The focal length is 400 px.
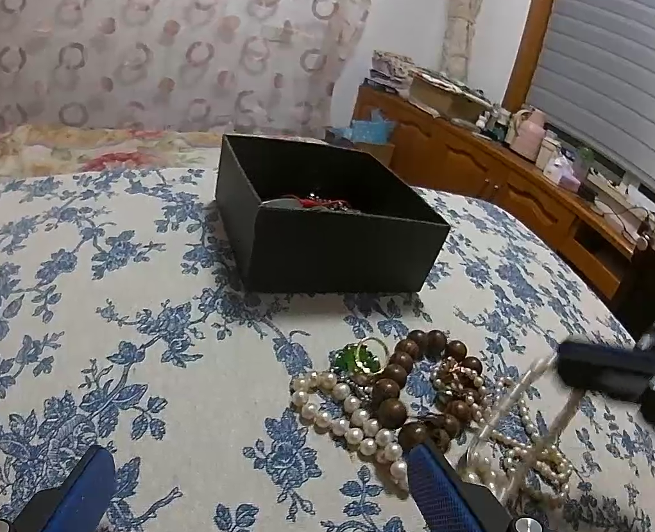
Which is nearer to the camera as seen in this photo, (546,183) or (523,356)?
(523,356)

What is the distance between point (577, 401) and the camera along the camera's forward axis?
0.471 feet

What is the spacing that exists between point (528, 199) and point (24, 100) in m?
2.294

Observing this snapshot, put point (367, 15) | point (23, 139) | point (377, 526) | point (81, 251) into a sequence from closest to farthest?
point (377, 526), point (81, 251), point (23, 139), point (367, 15)

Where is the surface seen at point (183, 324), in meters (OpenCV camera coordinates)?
(-0.074, 0.029, 0.192)

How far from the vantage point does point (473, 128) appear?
1721 mm

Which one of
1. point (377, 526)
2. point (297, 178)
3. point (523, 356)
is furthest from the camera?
point (297, 178)

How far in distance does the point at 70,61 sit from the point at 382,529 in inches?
84.09

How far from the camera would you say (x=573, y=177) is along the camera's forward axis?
136.3cm

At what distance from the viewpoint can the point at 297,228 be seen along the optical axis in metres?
0.209

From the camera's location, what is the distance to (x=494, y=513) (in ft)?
0.240

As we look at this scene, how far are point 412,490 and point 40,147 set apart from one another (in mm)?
1328

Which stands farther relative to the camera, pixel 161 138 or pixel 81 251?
pixel 161 138

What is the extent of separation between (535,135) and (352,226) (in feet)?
5.636

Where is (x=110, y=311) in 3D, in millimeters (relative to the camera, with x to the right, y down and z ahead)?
(-113, 21, 183)

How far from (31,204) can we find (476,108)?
1.949 m

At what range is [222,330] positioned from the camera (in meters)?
0.196

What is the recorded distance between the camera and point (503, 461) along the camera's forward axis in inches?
6.87

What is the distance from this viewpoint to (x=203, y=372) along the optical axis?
6.71 inches

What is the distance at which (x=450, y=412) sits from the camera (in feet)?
0.591

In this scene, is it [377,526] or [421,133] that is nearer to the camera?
[377,526]

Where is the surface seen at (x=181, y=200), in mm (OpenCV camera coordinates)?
(-115, -56, 301)

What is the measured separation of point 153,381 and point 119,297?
0.062 m
